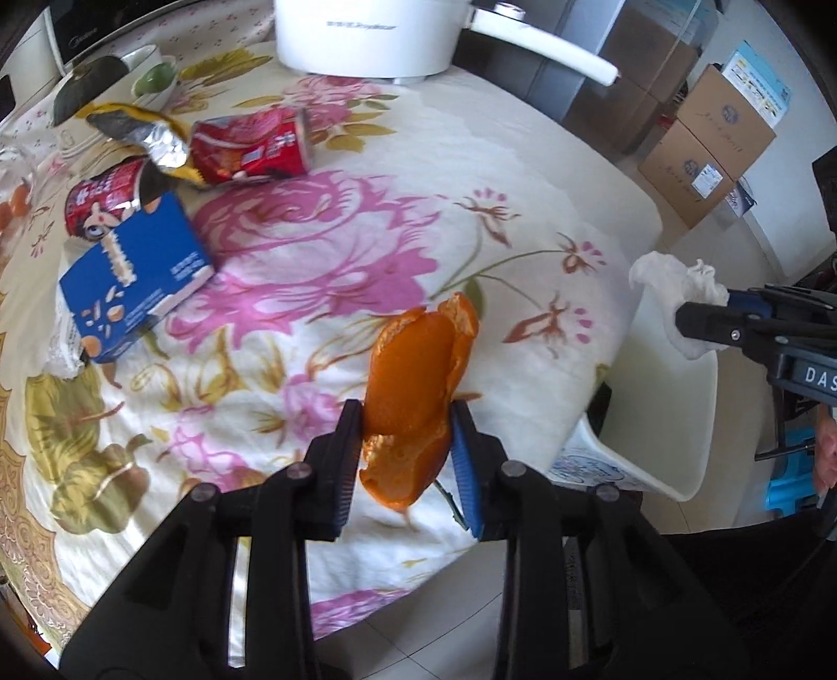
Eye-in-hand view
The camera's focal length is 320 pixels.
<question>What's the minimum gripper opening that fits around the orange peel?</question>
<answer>3.0 cm</answer>
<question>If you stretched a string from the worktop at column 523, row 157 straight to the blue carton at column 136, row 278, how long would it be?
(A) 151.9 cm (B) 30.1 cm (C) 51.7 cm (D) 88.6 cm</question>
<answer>(B) 30.1 cm</answer>
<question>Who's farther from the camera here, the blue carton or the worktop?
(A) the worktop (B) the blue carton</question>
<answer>(A) the worktop</answer>
